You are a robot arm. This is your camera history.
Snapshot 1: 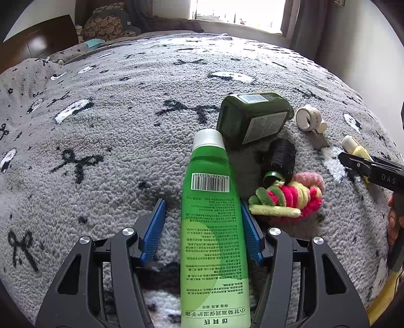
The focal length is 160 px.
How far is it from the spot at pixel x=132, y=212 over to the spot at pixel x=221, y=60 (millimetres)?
~389 millimeters.

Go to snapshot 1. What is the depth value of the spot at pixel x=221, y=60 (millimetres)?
~335 millimeters.

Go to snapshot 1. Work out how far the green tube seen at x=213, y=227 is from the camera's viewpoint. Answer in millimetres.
~86 millimeters.

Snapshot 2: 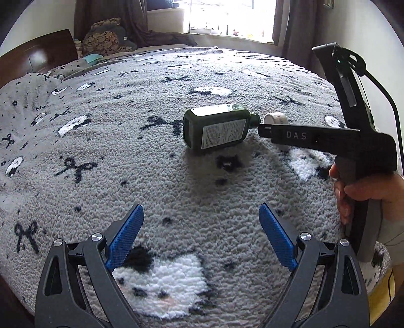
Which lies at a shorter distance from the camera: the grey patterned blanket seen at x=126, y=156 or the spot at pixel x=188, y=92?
The grey patterned blanket seen at x=126, y=156.

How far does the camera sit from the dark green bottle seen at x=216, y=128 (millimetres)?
~163 millimeters.

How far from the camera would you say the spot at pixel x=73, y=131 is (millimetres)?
~219 millimeters.

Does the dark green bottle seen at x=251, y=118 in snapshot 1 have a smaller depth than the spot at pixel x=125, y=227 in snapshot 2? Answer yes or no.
No.

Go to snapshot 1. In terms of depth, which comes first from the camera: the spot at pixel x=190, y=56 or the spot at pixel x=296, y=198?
The spot at pixel x=296, y=198.

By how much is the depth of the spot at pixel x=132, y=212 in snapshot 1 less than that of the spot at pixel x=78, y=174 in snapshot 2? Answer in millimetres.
50 millimeters.

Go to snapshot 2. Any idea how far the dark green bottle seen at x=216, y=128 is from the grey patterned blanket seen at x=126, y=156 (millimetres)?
~116 millimeters.

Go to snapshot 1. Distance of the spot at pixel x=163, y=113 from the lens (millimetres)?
~185 millimeters.

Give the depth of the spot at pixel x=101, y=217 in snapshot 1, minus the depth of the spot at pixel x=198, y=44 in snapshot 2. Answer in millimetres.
-1097 millimeters.

